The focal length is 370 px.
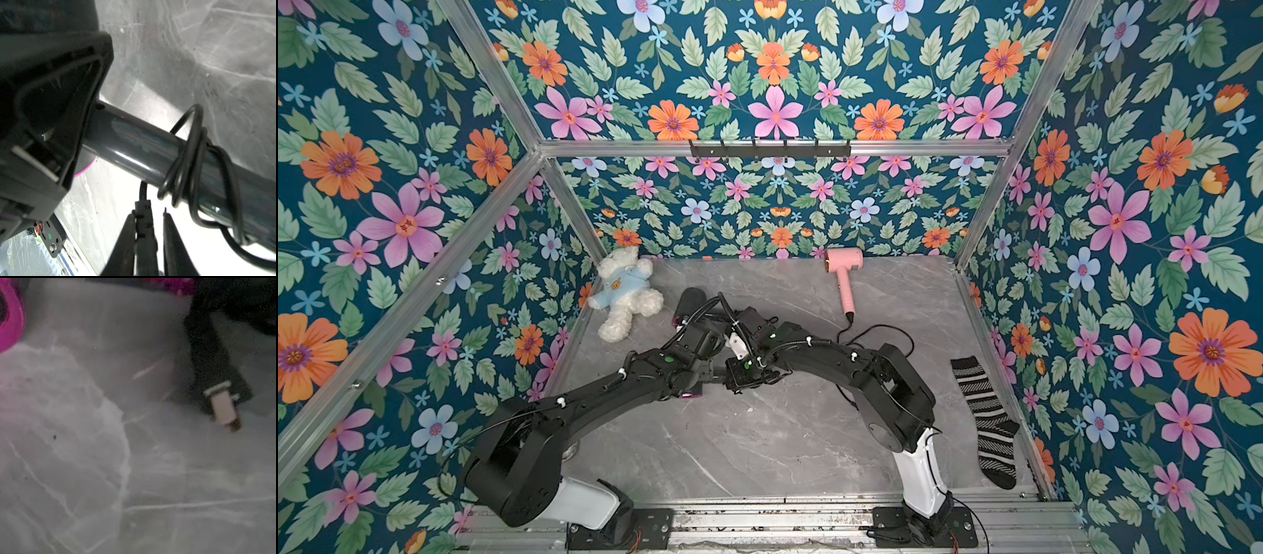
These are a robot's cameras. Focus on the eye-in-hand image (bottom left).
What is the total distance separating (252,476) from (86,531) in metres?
0.076

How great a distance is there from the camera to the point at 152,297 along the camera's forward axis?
0.732 feet

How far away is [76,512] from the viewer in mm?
176

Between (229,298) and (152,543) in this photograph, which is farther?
(229,298)

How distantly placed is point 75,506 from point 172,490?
4.4 centimetres

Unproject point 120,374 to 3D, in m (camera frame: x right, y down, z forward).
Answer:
(-0.010, -0.019, 0.205)

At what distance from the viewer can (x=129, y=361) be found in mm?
208

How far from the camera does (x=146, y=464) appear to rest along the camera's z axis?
0.627ft

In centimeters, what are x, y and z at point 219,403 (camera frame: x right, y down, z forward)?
(3.1, -0.3, 19.0)

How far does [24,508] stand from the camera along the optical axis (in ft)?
0.561

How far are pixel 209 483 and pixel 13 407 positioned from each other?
98 mm

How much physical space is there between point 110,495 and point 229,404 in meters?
0.060

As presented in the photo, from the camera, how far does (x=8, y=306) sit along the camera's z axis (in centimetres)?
16.1

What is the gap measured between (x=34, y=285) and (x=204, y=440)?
0.384 ft

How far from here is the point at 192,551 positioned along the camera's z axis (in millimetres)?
182

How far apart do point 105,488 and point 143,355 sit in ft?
0.222

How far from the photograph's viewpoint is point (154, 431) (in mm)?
198

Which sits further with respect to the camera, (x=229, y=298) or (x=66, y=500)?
(x=229, y=298)

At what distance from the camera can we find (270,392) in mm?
215

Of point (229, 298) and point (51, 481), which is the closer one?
point (51, 481)

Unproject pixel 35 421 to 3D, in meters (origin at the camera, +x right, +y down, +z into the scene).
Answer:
(-0.049, 0.001, 0.187)
